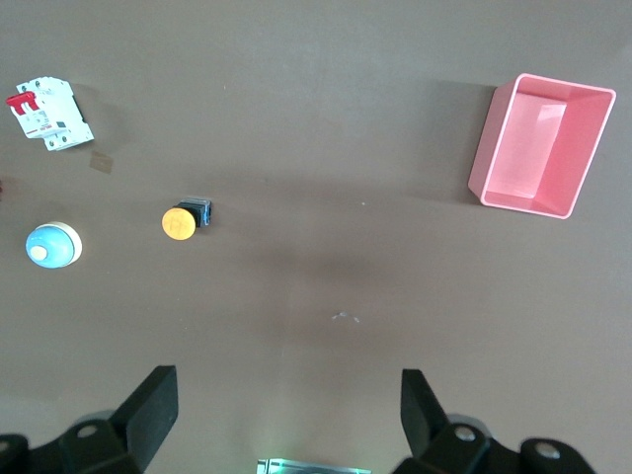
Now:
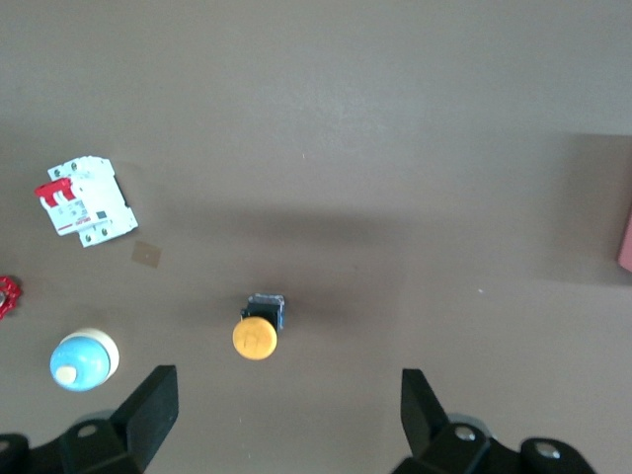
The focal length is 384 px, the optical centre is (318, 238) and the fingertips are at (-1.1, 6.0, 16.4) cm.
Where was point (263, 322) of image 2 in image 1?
[185, 211]
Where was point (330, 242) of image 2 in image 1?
[246, 159]
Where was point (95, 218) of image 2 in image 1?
[55, 126]
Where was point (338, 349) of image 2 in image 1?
[252, 244]
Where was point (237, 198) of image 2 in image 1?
[173, 120]
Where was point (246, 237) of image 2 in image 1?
[180, 152]
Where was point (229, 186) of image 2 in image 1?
[166, 109]
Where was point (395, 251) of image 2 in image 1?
[297, 168]
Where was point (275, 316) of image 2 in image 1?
[198, 212]
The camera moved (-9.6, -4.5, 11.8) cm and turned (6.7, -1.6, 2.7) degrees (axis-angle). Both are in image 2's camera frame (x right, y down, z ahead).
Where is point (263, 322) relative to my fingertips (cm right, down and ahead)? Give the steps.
Same point in image 1: (185, 211)
Lens distortion: small
Corrected for the turn = (185, 211) rotated by (-6.7, 1.6, -2.7) degrees = (197, 262)
Parallax in x = 197 - 263 = -66 px
Pixels from centre = 197 - 318 = -121 px
Depth = (focal length * move right - pixels from centre * move ahead) / parallax = (384 * (-9.6) - (-121) * 11.8) / (-66) = (-3686.4 - (-1427.8)) / (-66) = -2258.6 / (-66) = 34.2 cm
Right of the camera = (x - centre x) * depth / focal length = (263 - 318) * 34.2 / 384 = -4.9 cm
Down from the camera = (y - centre y) * depth / focal length = (322 - 238) * 34.2 / 384 = 7.5 cm
From the fingertips = (right, down, depth) - fingertips = (-4.9, 7.5, 34.2) - (-1.1, 6.0, 16.4) = (-3.8, 1.5, 17.8) cm
Between the fingers? no
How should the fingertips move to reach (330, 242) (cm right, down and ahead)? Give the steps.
Same point in image 1: (246, 159)
Lens distortion: small
Corrected for the turn = (246, 159) rotated by (-6.7, 1.6, -2.7) degrees = (256, 208)
Parallax in x = 256 - 330 = -74 px
Pixels from centre = 256 - 318 = -62 px
Depth = (focal length * move right - pixels from centre * move ahead) / parallax = (384 * (-9.6) - (-62) * 11.8) / (-74) = (-3686.4 - (-731.6)) / (-74) = -2954.8 / (-74) = 39.9 cm
Right of the camera = (x - centre x) * depth / focal length = (330 - 318) * 39.9 / 384 = 1.2 cm
Down from the camera = (y - centre y) * depth / focal length = (242 - 238) * 39.9 / 384 = 0.4 cm
From the fingertips = (right, down, depth) - fingertips = (1.2, 0.4, 39.9) - (-1.1, 6.0, 16.4) = (2.3, -5.6, 23.5) cm
Between the fingers? no
